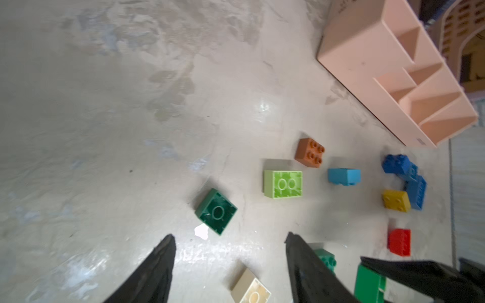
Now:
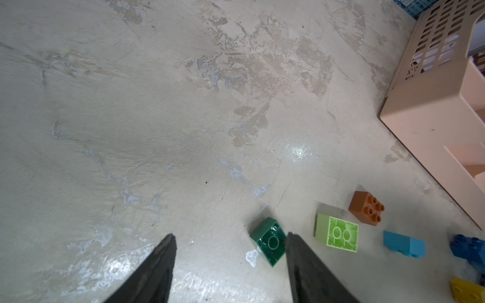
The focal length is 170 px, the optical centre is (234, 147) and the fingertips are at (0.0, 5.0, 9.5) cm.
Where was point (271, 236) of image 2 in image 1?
[214, 206]
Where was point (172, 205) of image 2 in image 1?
[93, 207]
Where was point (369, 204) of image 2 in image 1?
[311, 149]
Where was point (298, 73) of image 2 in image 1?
[224, 19]
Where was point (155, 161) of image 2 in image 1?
[51, 163]
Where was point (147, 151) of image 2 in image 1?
[35, 153]
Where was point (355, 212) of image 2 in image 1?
[300, 160]
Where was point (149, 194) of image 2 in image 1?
[55, 204]
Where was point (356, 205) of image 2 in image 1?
[300, 153]
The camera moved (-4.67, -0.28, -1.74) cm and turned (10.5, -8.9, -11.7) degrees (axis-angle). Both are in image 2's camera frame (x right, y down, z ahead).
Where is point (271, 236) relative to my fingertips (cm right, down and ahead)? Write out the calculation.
Same point in image 1: (214, 206)
Lens distortion: small
Corrected for the turn = (214, 206) rotated by (-10.5, 8.9, 11.7) degrees = (224, 239)
Parallax in x = 224 - 271 = -47 px
Pixels from centre = 224 - 234 = -10 px
Depth = (focal length * move right - pixels from centre * move ahead) / parallax = (170 * (-4.67) - (-10) * (-1.74)) / (-47) = (-793.9 - 17.4) / (-47) = -811.3 / (-47) = 17.3 cm
Right of the camera: about 3.7 cm
Down from the camera: about 8.5 cm
From the fingertips = (right, down, depth) - fingertips = (3.7, 8.5, 17.3) - (0.0, 5.0, 9.5) = (3.7, 3.5, 7.8) cm
If I closed now, would that point be between the fingertips? no
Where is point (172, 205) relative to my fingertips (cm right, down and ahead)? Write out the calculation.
Same point in image 1: (93, 207)
Lens distortion: small
Corrected for the turn = (93, 207) rotated by (-10.5, 8.9, 11.7) degrees = (114, 208)
Parallax in x = 114 - 172 = -58 px
Pixels from centre = 114 - 234 = -120 px
Depth = (focal length * move right - pixels from centre * move ahead) / parallax = (170 * (-4.67) - (-120) * (-1.74)) / (-58) = (-793.9 - 208.8) / (-58) = -1002.7 / (-58) = 17.3 cm
Right of the camera: about -6.2 cm
Down from the camera: about 5.6 cm
From the fingertips = (right, down, depth) - fingertips = (-6.2, 5.6, 17.3) - (0.0, 5.0, 9.5) = (-6.2, 0.6, 7.8) cm
If I closed now, would that point be between the fingertips? no
